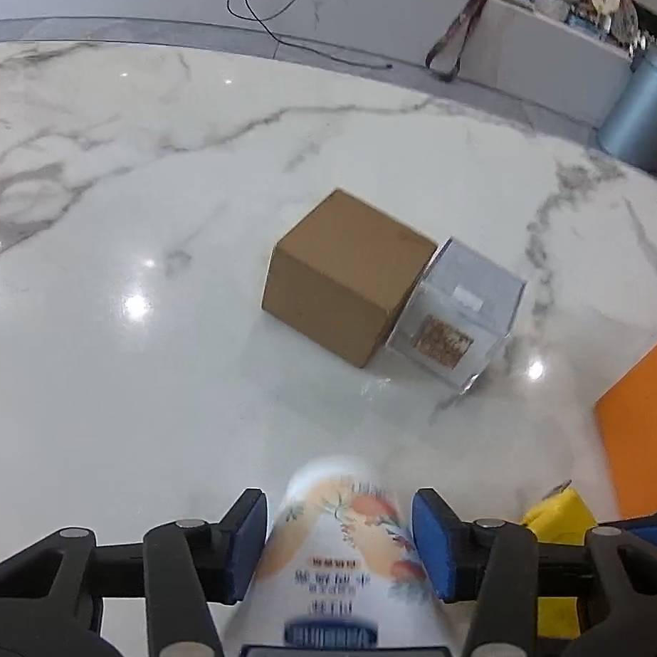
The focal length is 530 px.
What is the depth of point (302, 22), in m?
1.33
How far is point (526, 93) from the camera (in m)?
1.51
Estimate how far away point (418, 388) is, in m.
0.26
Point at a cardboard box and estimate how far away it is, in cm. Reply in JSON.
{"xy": [344, 270], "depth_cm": 22.4}
